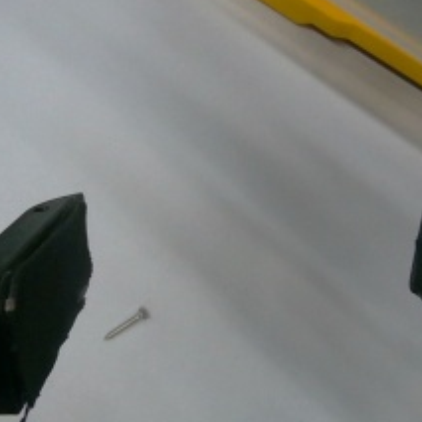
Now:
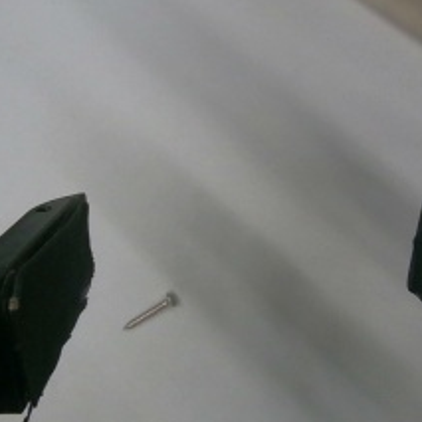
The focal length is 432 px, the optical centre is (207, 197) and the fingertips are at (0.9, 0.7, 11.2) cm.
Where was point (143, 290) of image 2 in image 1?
[121, 304]
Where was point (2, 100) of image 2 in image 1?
[2, 148]
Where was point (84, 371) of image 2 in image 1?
[68, 378]
